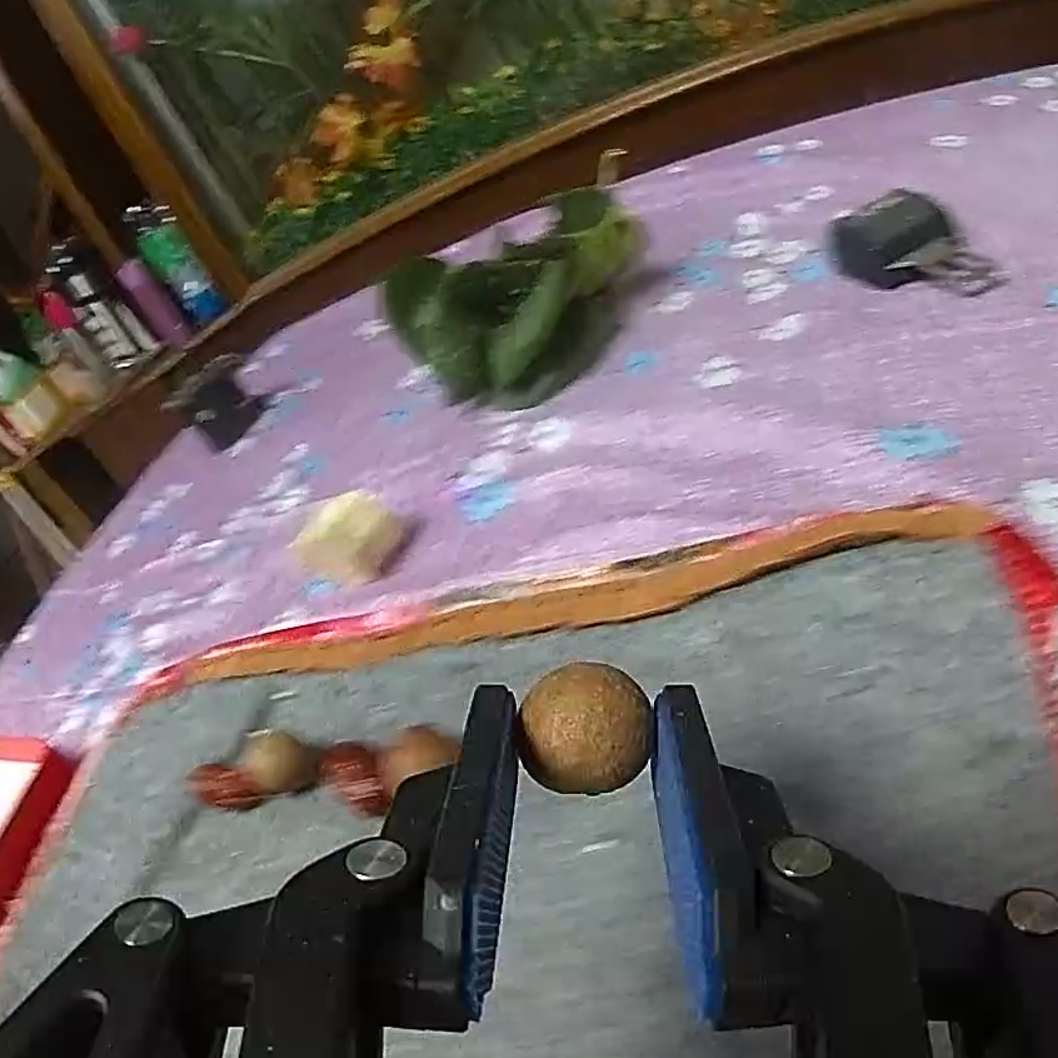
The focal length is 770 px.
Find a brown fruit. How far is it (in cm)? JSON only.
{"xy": [587, 720], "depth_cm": 11.1}
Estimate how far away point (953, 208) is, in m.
0.333
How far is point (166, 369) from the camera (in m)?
1.516
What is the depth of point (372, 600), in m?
0.310
